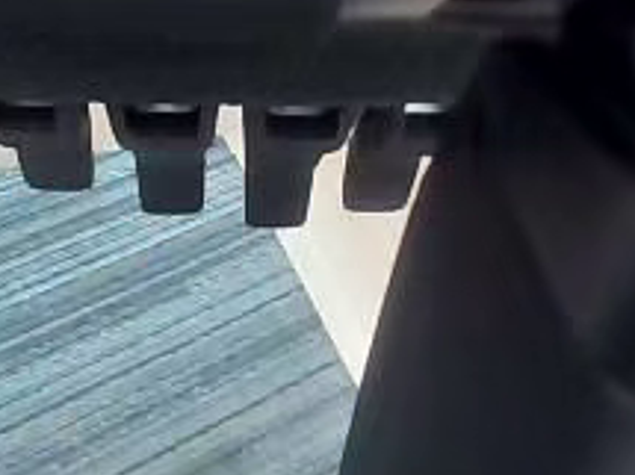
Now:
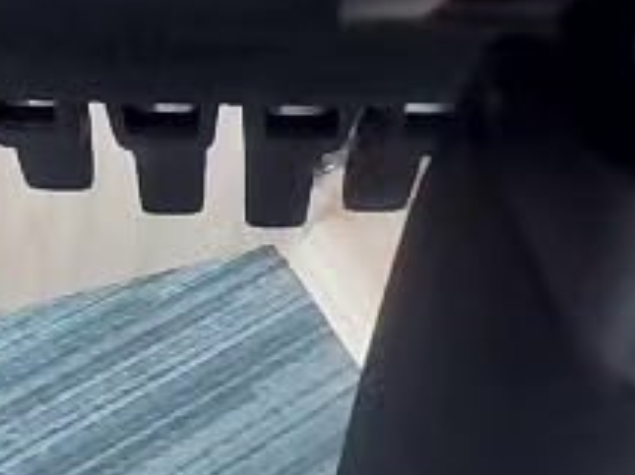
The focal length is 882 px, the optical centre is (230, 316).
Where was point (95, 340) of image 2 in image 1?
[31, 218]
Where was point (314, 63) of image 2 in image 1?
on the gripper
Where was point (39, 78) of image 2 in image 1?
on the gripper
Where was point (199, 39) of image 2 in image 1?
on the gripper
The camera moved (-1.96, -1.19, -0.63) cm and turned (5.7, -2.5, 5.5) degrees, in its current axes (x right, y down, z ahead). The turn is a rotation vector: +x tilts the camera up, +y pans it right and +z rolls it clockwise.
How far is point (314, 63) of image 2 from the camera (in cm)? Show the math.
Match in image 1: it moves with the camera, so can't triangulate
Depth by eye ≈ 6.7 cm
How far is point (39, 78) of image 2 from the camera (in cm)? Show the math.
Match in image 1: it moves with the camera, so can't triangulate
Depth by eye ≈ 7.7 cm
